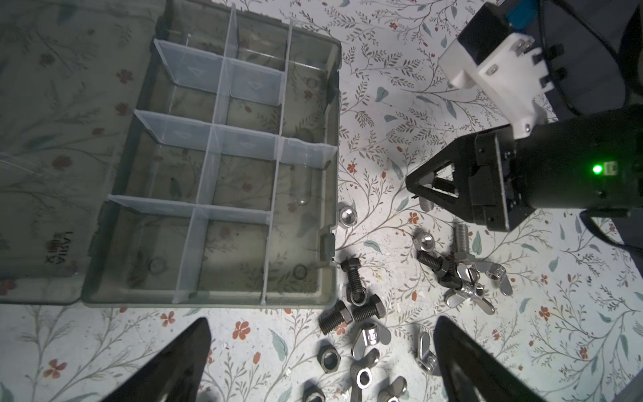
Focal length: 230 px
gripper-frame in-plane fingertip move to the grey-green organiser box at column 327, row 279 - Right: 0.008 m; down: 0.087 m.
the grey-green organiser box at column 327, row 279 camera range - 0.237 m.
